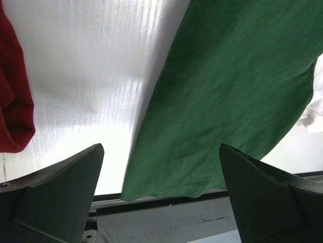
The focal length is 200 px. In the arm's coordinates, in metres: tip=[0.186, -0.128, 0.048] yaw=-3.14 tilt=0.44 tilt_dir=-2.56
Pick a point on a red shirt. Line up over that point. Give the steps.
Red shirt: at (13, 101)
Spot straight below the gripper: (147, 122)
Error right in the picture: about -0.086 m
Error up in the picture: about 0.043 m
Picture right, in the arm's axes = (cos(yaw), sin(yaw)) = (cos(-3.14), sin(-3.14)) = (-1.000, -0.002)
Picture up, in the arm's axes = (-sin(yaw), cos(yaw)) = (0.002, -1.000)
Move = error right * picture right + error up * picture up = -0.086 * (-1.000, -0.002) + 0.043 * (0.002, -1.000) = (0.086, -0.043) m
New position = tip + move = (0.186, -0.128) + (0.086, -0.043) = (0.272, -0.171) m
Length of the move = sqrt(0.086^2 + (-0.043)^2) = 0.096 m
Lined up already (within 0.02 m)? 0.096 >= 0.02, so no
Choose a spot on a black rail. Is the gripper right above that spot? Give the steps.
Black rail: at (167, 213)
Spot straight below the gripper: (147, 122)
Error right in the picture: about 0.022 m
Error up in the picture: about -0.171 m
Picture right, in the arm's axes = (cos(yaw), sin(yaw)) = (cos(-3.14), sin(-3.14)) = (-1.000, -0.002)
Picture up, in the arm's axes = (-sin(yaw), cos(yaw)) = (0.002, -1.000)
Move = error right * picture right + error up * picture up = 0.022 * (-1.000, -0.002) + (-0.171) * (0.002, -1.000) = (-0.022, 0.171) m
New position = tip + move = (0.186, -0.128) + (-0.022, 0.171) = (0.164, 0.043) m
Length of the move = sqrt((-0.022)^2 + 0.171^2) = 0.172 m
Lined up (within 0.02 m)? 0.172 >= 0.02, so no
